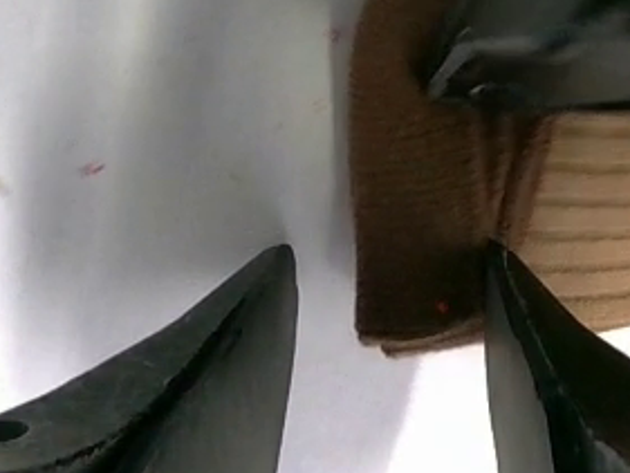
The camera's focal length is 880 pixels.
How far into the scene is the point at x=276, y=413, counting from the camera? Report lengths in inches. approx. 5.2 inches
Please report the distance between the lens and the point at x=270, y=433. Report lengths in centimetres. approx. 12.8 centimetres
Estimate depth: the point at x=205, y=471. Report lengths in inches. approx. 3.7 inches
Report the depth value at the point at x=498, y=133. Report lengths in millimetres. approx. 138 millimetres
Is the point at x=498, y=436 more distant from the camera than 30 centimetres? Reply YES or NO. NO
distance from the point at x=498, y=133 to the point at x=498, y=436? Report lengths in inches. approx. 1.8 inches
